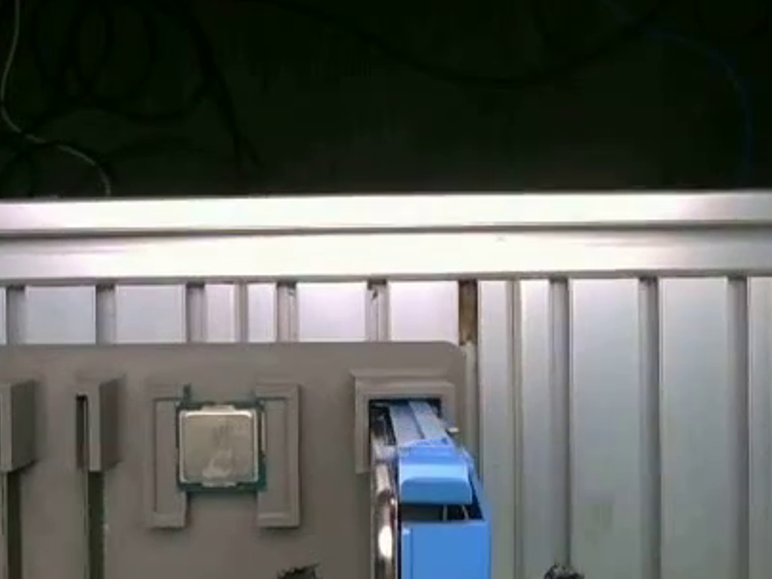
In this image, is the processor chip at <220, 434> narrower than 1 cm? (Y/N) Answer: N
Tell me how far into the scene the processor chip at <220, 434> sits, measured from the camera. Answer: ~311 mm
